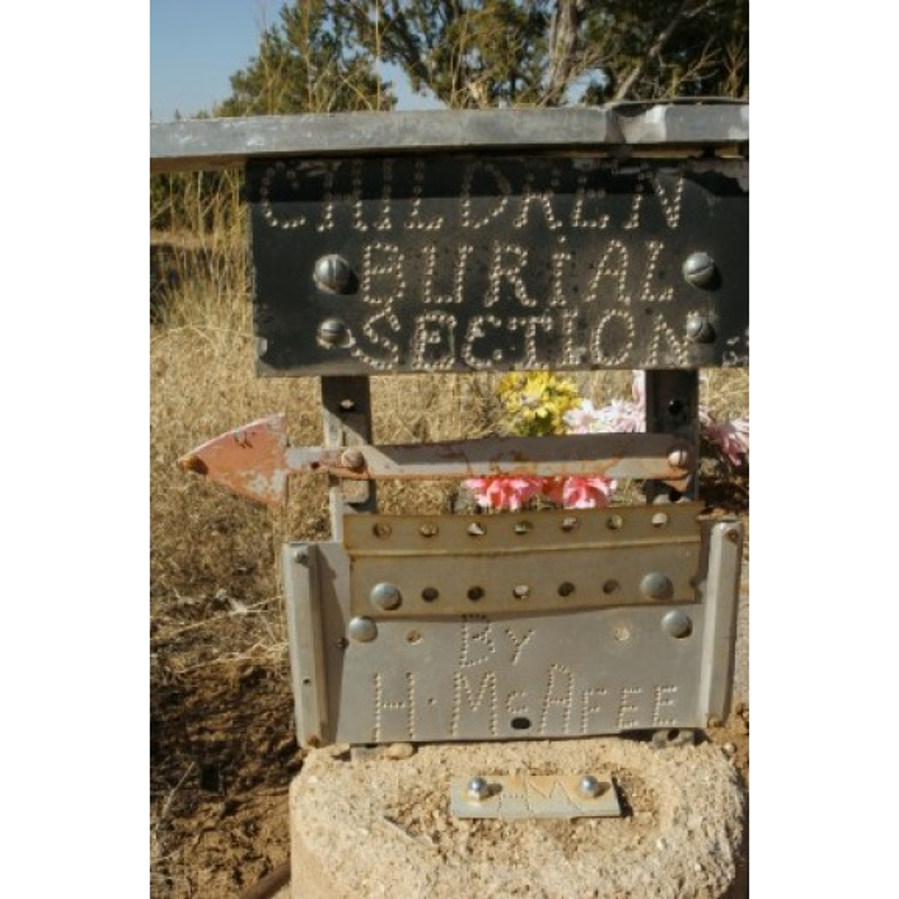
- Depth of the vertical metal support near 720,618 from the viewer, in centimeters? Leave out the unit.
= 104.5
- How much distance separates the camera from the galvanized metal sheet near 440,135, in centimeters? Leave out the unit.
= 94.1
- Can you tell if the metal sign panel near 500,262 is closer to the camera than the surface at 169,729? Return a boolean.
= True
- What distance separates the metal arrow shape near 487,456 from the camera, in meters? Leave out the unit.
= 1.024
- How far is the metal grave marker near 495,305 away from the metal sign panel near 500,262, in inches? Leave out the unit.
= 1.1
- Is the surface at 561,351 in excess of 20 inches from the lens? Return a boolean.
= True
